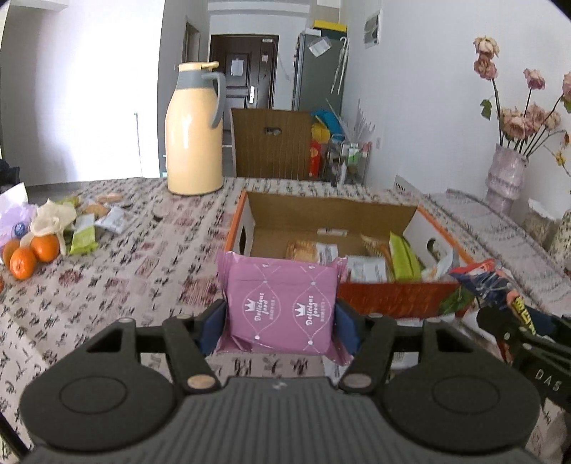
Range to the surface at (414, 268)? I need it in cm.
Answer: Around 34.2 centimetres.
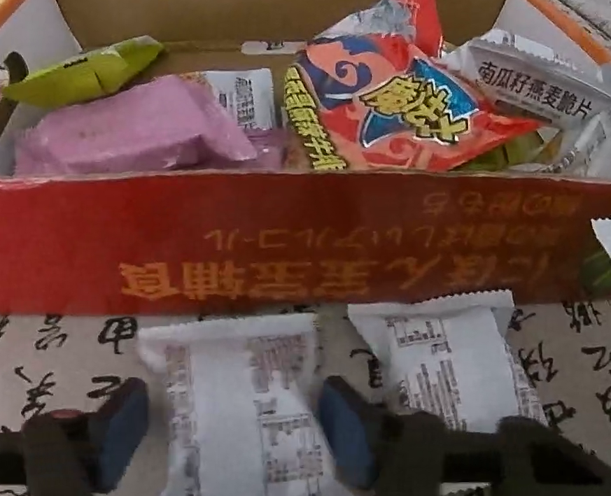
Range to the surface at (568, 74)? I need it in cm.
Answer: Around 16.7 centimetres.
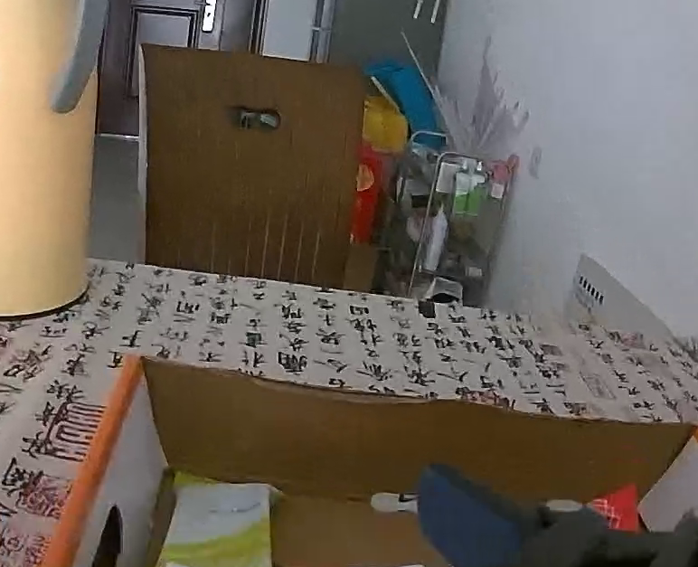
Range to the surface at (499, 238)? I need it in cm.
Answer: Around 210.9 centimetres.
